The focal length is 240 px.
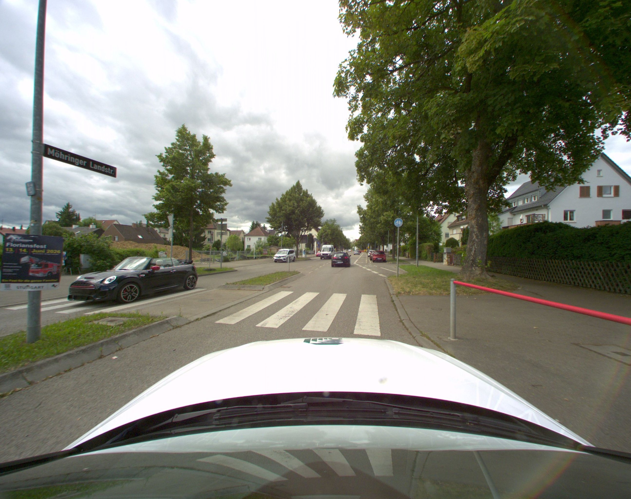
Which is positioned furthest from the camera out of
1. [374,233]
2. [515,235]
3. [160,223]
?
[374,233]

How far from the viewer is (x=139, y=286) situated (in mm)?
7577

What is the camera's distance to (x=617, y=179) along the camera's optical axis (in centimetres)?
2644

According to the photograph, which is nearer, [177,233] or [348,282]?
[348,282]

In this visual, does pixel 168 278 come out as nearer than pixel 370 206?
Yes

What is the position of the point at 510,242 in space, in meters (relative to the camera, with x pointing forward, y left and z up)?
(11.84, -9.54, 0.27)

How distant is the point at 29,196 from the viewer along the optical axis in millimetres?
3526

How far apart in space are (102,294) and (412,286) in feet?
32.9

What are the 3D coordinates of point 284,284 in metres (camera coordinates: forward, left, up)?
(10.61, 1.57, -1.62)

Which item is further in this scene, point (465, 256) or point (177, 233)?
point (177, 233)

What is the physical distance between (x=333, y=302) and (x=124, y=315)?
5005 mm

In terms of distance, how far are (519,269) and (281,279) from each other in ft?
37.2

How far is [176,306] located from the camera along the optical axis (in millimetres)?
6554

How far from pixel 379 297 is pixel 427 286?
7.78 ft

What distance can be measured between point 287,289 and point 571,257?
10.5m

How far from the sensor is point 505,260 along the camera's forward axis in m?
12.4

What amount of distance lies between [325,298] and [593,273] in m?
8.58

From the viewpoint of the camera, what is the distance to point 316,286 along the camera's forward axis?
999 cm

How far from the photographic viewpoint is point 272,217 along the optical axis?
3944 cm

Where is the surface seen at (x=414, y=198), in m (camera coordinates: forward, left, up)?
(12.58, -5.04, 2.59)

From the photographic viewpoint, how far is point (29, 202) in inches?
139

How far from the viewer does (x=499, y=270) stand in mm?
12872

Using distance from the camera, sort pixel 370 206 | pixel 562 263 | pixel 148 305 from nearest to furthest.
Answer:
1. pixel 148 305
2. pixel 562 263
3. pixel 370 206
